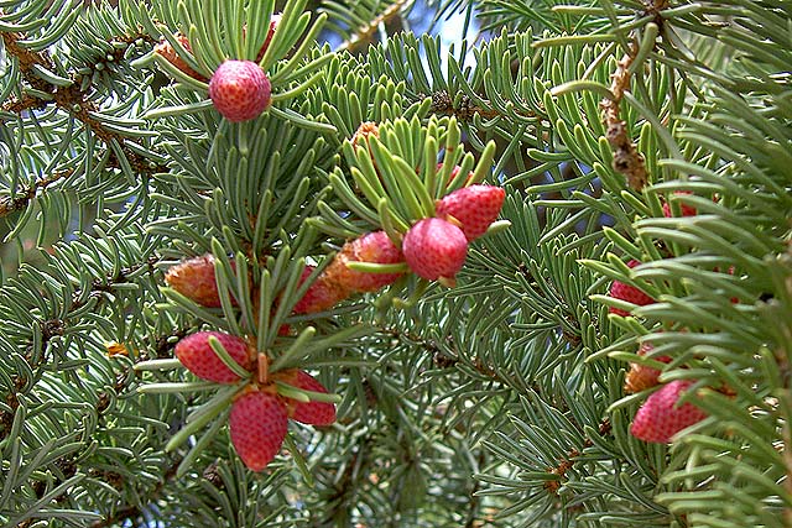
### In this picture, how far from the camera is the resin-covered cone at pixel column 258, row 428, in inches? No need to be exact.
Roughly 11 in.

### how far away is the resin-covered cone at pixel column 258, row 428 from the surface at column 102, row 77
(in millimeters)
Roughly 143 mm.

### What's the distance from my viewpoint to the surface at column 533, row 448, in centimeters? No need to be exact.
Roughly 38 cm.

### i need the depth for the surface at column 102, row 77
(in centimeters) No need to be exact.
Roughly 38 cm.

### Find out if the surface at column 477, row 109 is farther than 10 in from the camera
Yes.

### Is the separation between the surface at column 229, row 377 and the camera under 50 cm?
Yes.

